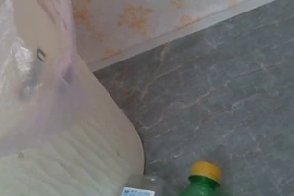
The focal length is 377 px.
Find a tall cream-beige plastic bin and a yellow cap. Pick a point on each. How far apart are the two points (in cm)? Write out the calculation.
Tall cream-beige plastic bin: at (26, 173), depth ≈ 33.2 cm
Yellow cap: at (205, 171), depth ≈ 38.9 cm
Gap across the image ≈ 17.5 cm
Depth gap = 38.9 - 33.2 = 5.7 cm
Distance = sqrt(gap across the image^2 + depth gap^2) = sqrt(17.5^2 + 5.7^2) = 18.4 cm
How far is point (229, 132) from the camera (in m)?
0.447
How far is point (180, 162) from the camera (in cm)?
46.2
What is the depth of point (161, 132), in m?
0.501
